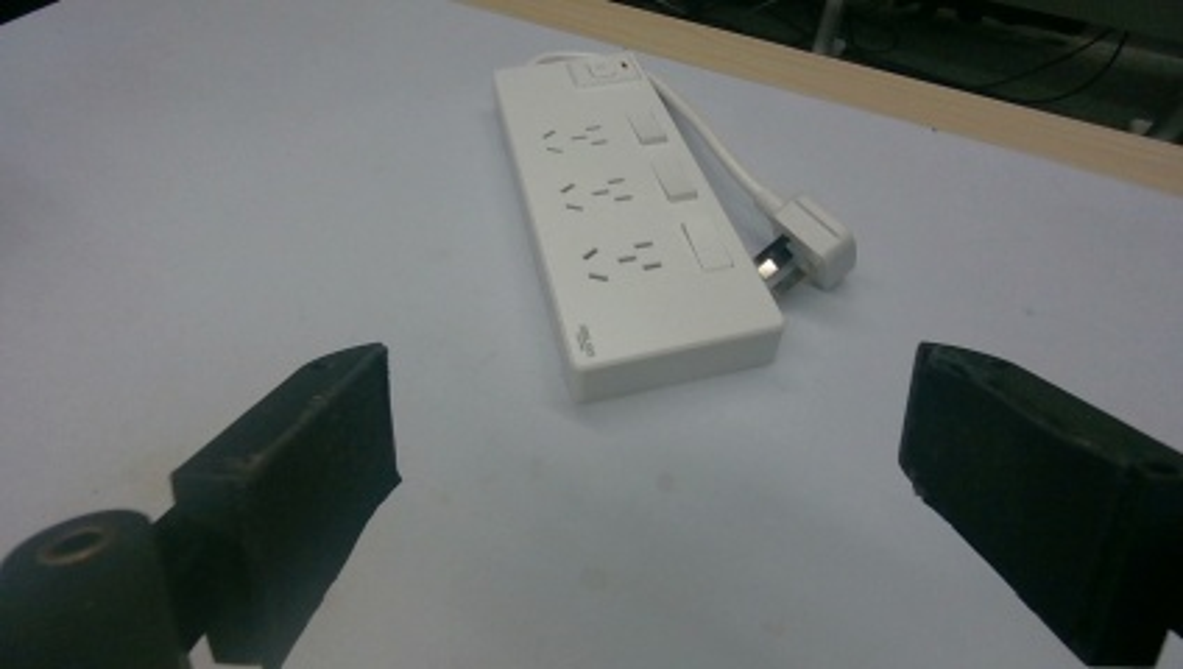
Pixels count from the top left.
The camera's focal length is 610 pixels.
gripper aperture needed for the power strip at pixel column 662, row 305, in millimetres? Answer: 86 mm.
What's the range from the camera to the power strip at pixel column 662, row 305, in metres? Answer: 0.241 m.
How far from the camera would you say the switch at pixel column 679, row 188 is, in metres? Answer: 0.281 m.
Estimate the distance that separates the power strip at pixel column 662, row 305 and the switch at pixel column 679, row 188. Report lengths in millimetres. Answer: 71 mm.
